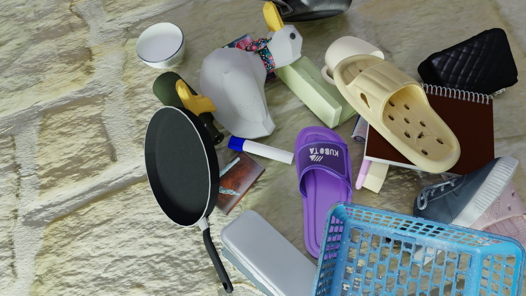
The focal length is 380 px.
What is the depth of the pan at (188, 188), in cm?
68.5
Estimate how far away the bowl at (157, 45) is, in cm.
91.2
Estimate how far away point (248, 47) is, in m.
0.872
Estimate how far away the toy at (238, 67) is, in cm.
74.0
